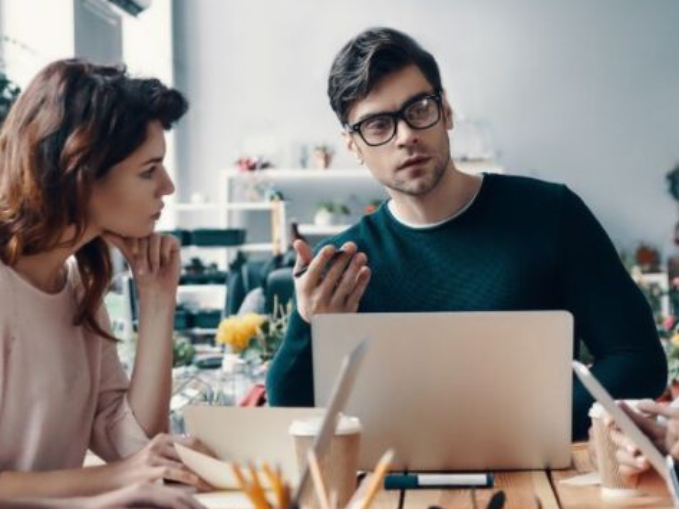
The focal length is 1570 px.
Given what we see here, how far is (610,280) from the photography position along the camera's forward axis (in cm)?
302

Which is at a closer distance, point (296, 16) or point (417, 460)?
point (417, 460)

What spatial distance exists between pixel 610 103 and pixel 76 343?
26.4 feet

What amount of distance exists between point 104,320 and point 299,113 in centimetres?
767

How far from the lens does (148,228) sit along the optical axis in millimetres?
2683

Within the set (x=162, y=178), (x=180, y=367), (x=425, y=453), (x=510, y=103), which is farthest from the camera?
(x=510, y=103)

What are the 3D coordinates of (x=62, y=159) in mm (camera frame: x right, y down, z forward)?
(-440, -149, 2550)

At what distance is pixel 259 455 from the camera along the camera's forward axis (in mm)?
2148

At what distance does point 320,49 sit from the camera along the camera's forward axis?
10372 millimetres

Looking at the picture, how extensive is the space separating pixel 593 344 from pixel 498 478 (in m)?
0.80

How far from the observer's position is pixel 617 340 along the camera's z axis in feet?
9.74

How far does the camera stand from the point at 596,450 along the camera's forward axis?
214 cm

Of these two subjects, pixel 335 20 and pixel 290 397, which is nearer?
pixel 290 397

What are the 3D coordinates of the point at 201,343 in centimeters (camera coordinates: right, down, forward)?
(-53, 34, 604)

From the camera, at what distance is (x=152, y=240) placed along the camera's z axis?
2851 millimetres

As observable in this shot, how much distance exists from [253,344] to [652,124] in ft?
22.0

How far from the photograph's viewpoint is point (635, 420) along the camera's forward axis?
6.76 feet

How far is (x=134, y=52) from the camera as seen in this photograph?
9.81 m

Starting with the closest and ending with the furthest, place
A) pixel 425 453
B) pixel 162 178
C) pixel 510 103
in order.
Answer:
pixel 425 453 → pixel 162 178 → pixel 510 103

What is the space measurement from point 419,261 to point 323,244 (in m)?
0.37

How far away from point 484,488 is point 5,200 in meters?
0.91

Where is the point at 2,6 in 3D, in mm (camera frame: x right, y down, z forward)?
(-1558, -1145, 7489)

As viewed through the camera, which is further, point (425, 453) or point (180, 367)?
point (180, 367)
